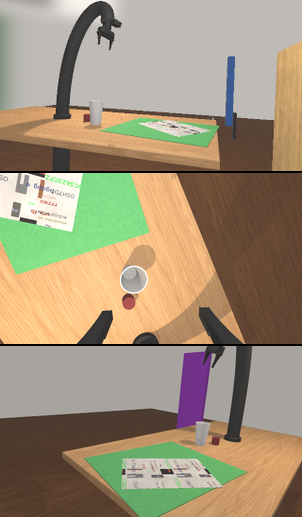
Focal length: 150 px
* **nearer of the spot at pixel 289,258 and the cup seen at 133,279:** cup seen at 133,279
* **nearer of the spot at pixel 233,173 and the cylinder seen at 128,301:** cylinder seen at 128,301
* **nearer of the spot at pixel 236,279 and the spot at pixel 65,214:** spot at pixel 65,214
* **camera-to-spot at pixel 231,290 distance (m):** 1.3
